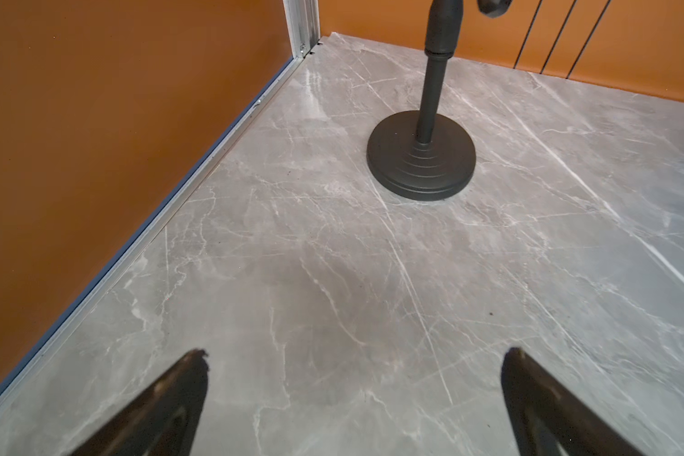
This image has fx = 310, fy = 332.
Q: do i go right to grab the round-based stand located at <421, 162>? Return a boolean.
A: true
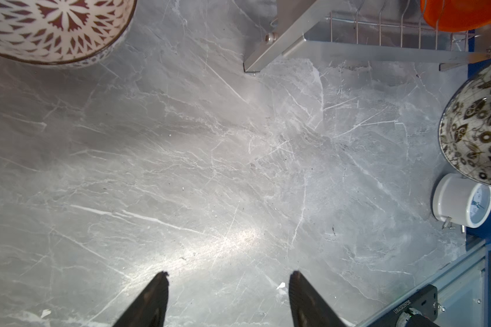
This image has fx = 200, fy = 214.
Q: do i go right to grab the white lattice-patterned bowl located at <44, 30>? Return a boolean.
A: false
